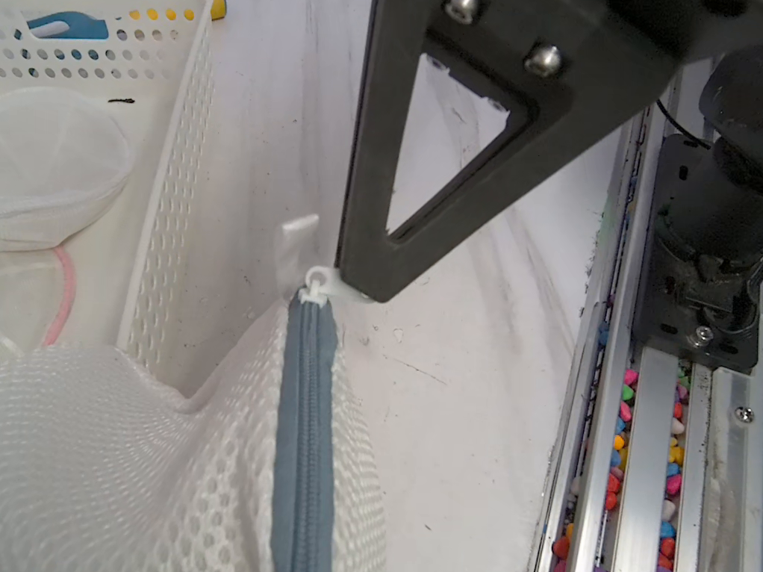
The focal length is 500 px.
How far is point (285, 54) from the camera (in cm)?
49.5
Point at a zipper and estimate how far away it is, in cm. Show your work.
Pixel: (303, 495)
Endpoints: (275, 479), (333, 481)
Size in the image = √((333 − 275)² + (481 − 479)²) = 58 px
Actual size ≈ 1.1 cm
Depth = focal length × actual size ÷ size in the image = 500 × 1.1 ÷ 58 = 9.5 cm
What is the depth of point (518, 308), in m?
0.350
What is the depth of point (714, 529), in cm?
27.8
